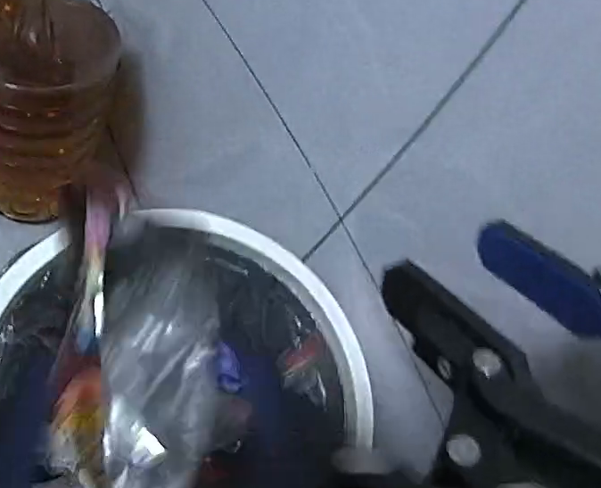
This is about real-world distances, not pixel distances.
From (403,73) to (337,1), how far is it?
0.203ft

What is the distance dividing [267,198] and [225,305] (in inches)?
3.37

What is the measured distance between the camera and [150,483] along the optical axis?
17.2cm

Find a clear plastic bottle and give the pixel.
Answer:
(158, 400)

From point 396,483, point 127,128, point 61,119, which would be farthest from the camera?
point 127,128

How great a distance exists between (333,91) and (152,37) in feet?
0.852

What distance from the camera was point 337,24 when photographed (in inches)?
11.80

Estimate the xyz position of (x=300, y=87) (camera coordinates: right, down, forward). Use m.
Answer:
(0.003, -0.099, 0.344)

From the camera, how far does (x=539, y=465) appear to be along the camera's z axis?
10.7cm

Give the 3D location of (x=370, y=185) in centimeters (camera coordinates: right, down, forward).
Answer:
(4.2, -3.3, 31.9)

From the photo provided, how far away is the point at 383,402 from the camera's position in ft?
1.159

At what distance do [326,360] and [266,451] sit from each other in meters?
0.278

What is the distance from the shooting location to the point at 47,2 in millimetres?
438

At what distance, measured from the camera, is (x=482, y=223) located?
25.9cm

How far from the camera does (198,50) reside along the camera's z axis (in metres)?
0.433

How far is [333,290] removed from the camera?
371mm

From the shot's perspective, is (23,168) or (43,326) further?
(23,168)

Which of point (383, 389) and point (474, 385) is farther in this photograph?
point (383, 389)
